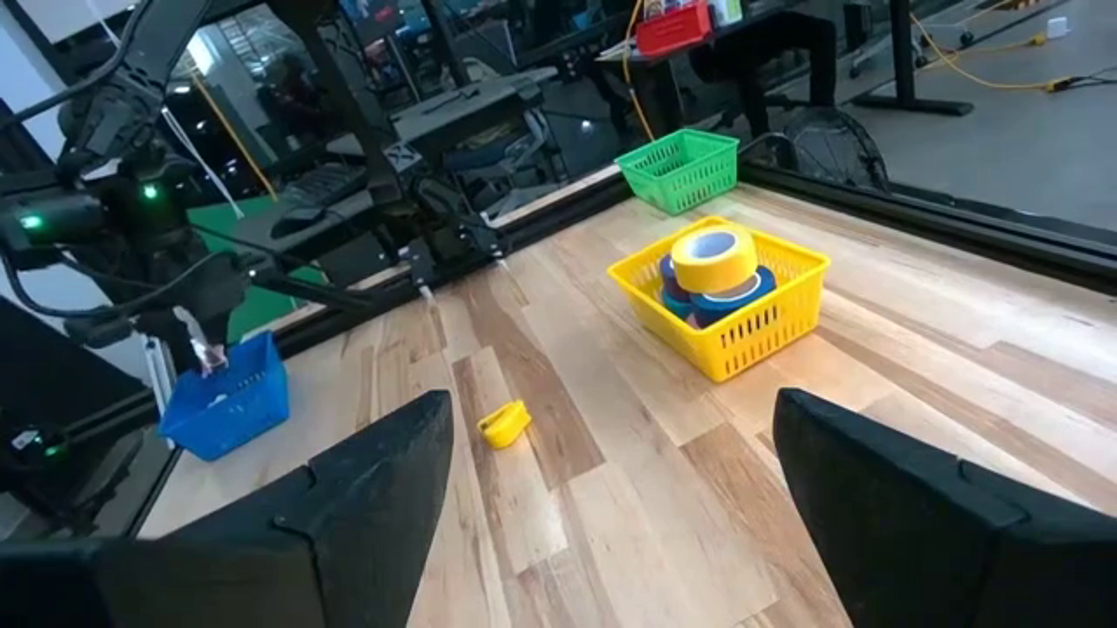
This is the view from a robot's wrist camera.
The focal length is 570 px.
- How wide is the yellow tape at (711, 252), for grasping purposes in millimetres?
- 57 mm
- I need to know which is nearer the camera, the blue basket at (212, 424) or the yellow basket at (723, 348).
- The yellow basket
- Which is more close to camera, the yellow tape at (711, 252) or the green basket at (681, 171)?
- The yellow tape
